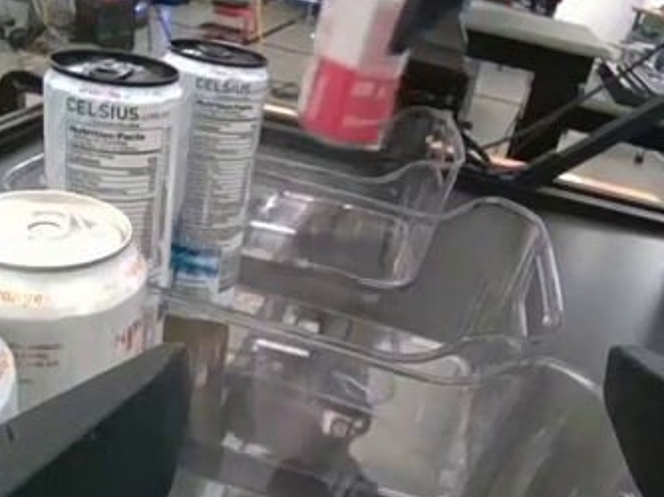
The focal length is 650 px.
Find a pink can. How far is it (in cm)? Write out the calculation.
Position in the image: (356, 68)
Opposite edges: (314, 39), (405, 62)
Size in the image = √((405 - 314)² + (62 - 39)²) = 94 px
Actual size ≈ 6.1 cm
Depth = focal length × actual size / size in the image = 650 × 6.1 / 94 = 42.2 cm
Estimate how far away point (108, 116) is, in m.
0.256
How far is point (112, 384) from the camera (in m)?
0.086
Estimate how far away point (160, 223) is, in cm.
29.6
